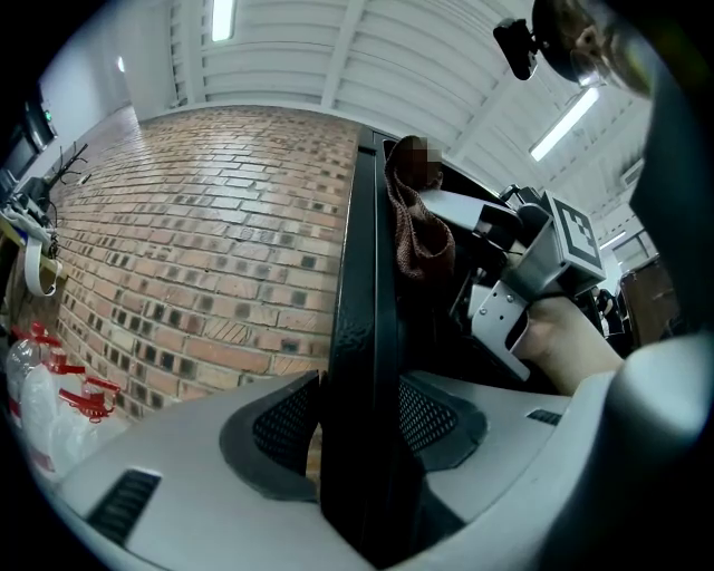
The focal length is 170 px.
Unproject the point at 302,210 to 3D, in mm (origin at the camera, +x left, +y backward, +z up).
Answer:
(196, -553, 258)

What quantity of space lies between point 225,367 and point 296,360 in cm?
17.7

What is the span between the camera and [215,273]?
0.39m

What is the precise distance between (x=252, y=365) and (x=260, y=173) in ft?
2.34

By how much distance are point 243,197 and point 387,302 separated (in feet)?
2.22

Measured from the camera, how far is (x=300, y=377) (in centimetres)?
8.7

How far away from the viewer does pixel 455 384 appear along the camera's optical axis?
0.07m

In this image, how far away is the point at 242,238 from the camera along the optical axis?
0.45 metres

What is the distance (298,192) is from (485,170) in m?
2.35

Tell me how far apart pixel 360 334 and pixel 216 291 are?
47.1 centimetres

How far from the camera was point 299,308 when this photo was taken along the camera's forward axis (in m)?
0.43

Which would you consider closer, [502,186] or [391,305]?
[391,305]

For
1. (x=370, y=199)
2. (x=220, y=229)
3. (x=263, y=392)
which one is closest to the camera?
(x=263, y=392)

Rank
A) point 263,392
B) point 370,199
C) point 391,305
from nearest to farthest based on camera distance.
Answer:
1. point 263,392
2. point 391,305
3. point 370,199

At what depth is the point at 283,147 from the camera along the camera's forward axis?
26.86 inches

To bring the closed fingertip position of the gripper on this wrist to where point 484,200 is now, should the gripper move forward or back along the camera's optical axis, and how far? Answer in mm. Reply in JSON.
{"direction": "forward", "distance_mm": 159}

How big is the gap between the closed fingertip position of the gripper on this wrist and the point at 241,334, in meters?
0.40

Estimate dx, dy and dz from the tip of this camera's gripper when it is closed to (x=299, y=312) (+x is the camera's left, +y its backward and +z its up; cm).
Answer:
(16.2, -31.4, -2.5)

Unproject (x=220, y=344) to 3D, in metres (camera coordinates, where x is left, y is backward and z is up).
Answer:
(0.339, -0.333, -0.151)

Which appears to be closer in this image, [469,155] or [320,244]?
[320,244]

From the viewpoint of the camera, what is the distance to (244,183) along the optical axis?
53.4cm

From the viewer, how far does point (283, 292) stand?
1.416 feet

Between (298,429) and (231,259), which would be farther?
(231,259)

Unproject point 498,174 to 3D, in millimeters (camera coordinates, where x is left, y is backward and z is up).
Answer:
(-1810, -1579, 1409)

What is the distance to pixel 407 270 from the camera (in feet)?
0.39

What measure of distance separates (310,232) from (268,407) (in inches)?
20.95

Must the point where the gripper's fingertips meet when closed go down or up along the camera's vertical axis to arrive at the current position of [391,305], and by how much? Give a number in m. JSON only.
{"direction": "up", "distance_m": 0.039}
